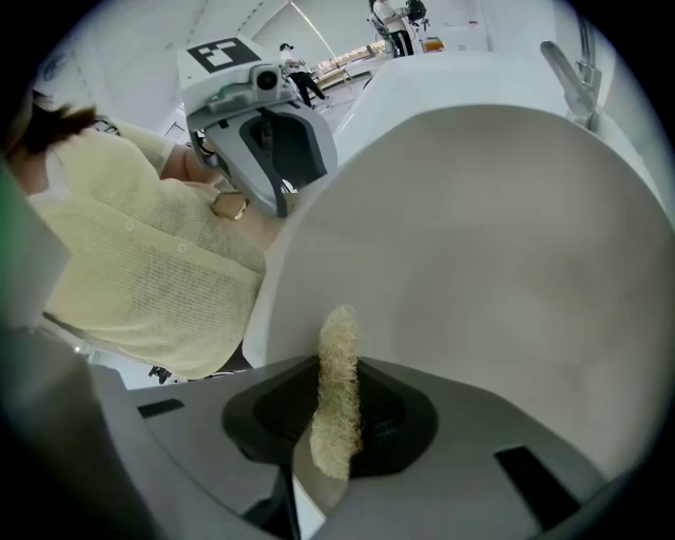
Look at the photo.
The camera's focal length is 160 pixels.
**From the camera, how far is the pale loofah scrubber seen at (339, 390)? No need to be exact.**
approx. 83 millimeters

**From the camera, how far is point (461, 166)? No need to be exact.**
approx. 91 millimeters

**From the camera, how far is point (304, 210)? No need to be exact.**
approx. 111 millimeters

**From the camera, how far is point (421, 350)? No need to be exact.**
approx. 117 millimeters

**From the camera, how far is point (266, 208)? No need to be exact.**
approx. 100 millimeters

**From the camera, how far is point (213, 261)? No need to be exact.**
approx. 169 millimeters

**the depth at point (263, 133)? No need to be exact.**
approx. 112 millimeters

